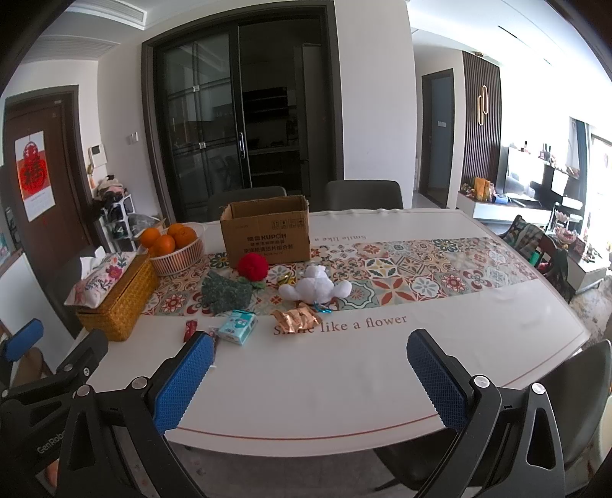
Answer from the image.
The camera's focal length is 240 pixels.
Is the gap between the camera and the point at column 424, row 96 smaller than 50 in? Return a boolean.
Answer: False
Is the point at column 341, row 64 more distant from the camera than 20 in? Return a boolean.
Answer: True
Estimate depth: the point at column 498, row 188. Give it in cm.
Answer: Maybe 238 cm.
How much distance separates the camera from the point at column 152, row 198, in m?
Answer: It's roughly 1.67 m from the lens.
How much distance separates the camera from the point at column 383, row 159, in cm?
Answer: Depth: 162 cm.
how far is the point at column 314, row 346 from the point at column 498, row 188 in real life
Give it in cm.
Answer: roughly 349 cm
